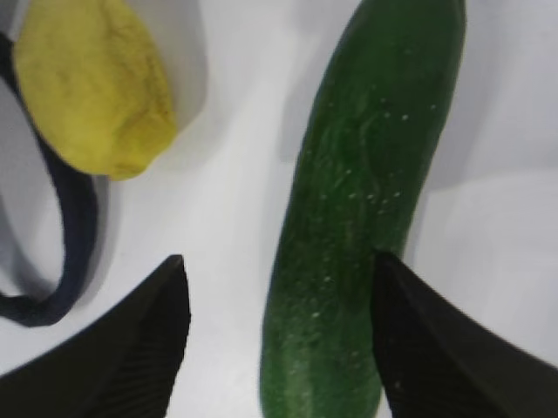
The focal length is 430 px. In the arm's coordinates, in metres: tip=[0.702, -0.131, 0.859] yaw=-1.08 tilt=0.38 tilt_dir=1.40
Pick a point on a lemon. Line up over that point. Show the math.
Lemon: pixel (91, 86)
Spot straight below the gripper: (282, 275)
Error right in the image ≈ -0.075 m
Error up in the image ≈ 0.056 m
Image right, in the arm's axes = (cos(yaw), sin(yaw)) = (cos(-1.08), sin(-1.08)) = (0.471, -0.882)
Image up, in the arm's axes = (-sin(yaw), cos(yaw)) = (0.882, 0.471)
Move = error right · image right + error up · image up = -0.075 · (0.471, -0.882) + 0.056 · (0.882, 0.471) = (0.014, 0.093) m
Target = tip + move = (0.702, -0.131) + (0.014, 0.093) = (0.716, -0.038) m
Distance to move = √(0.014² + 0.093²) = 0.094 m
Lined up already (within 0.02 m)? 0.094 ≥ 0.02, so no
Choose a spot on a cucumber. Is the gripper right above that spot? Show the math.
Cucumber: pixel (366, 201)
Spot straight below the gripper: (282, 275)
Error right in the image ≈ 0.024 m
Error up in the image ≈ 0.024 m
Image right, in the arm's axes = (cos(yaw), sin(yaw)) = (cos(-1.08), sin(-1.08)) = (0.471, -0.882)
Image up, in the arm's axes = (-sin(yaw), cos(yaw)) = (0.882, 0.471)
Move = error right · image right + error up · image up = 0.024 · (0.471, -0.882) + 0.024 · (0.882, 0.471) = (0.032, -0.010) m
Target = tip + move = (0.702, -0.131) + (0.032, -0.010) = (0.734, -0.141) m
Distance to move = √(0.032² + (-0.010)²) = 0.034 m
Lined up (within 0.02 m)? 0.034 ≥ 0.02, so no
